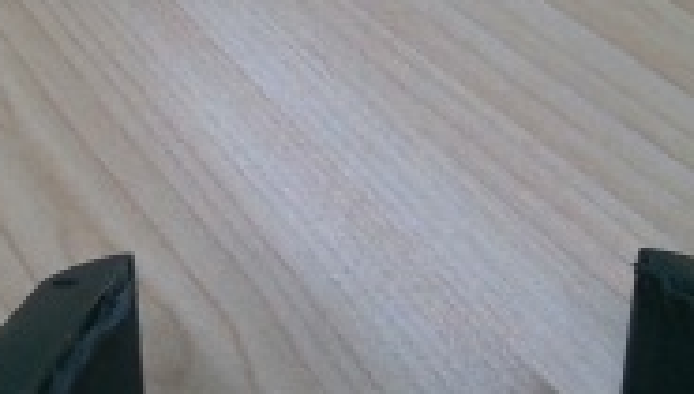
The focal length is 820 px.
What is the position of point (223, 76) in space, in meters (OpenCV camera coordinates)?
(-0.021, -0.021, 0.141)

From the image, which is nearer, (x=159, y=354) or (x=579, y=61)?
(x=159, y=354)

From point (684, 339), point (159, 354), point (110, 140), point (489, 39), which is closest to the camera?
point (684, 339)

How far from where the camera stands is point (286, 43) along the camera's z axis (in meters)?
0.147

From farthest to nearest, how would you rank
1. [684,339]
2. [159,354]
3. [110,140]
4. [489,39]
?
1. [489,39]
2. [110,140]
3. [159,354]
4. [684,339]

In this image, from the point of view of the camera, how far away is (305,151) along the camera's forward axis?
0.133m

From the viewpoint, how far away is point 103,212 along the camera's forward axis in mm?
123

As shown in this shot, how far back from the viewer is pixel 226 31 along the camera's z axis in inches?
5.81

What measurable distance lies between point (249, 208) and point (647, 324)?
6.1 cm

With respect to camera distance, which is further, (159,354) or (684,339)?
(159,354)

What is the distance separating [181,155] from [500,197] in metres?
0.051

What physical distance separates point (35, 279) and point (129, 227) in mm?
16

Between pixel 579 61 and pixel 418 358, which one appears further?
pixel 579 61

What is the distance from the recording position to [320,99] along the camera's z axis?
14.0 cm

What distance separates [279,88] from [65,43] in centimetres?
3.9

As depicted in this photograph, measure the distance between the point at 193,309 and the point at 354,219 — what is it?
0.029 m

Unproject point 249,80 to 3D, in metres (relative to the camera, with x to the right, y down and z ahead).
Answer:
(-0.017, -0.020, 0.141)

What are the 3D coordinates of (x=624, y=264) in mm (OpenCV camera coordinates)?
(42, 10, 126)

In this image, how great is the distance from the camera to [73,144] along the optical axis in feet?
0.427

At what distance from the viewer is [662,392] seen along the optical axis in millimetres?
86

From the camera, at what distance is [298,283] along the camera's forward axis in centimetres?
11.9

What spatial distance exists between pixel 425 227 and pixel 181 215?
0.037 metres

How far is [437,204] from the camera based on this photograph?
0.129 meters
